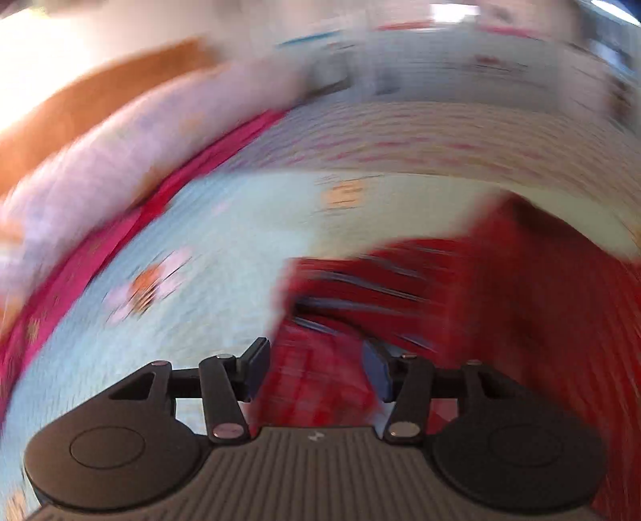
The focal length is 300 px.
camera range to pixel column 486, row 64 (millimetres): 1285
the pale blue quilt seen at column 192, row 225 depth from viewpoint (millimetres): 545
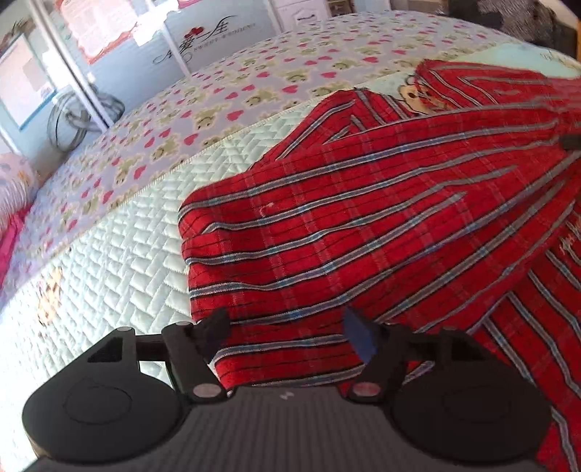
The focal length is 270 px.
camera range to the pale green quilted bedspread seen at column 120, row 261 (millimetres): 234
the red plaid shirt seen at column 363, row 225 depth from viewpoint (millimetres): 169
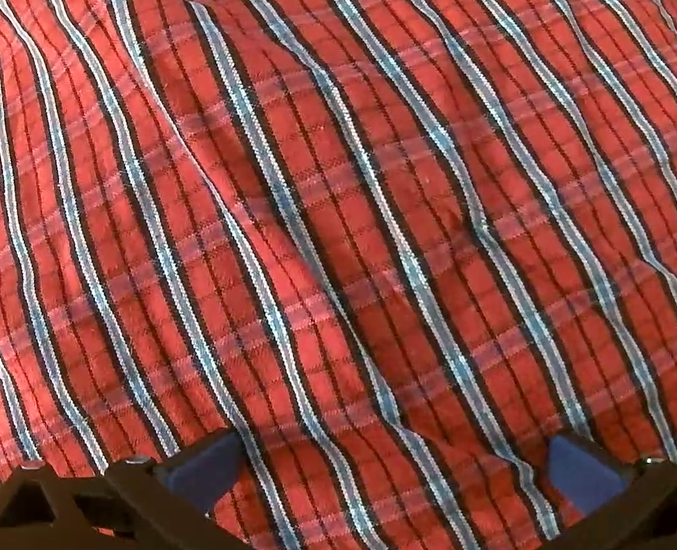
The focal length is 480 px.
camera range to the shirt seen at column 401, row 168 (millimetres): 144
pixel column 338, row 215 depth from viewpoint (millimetres): 143
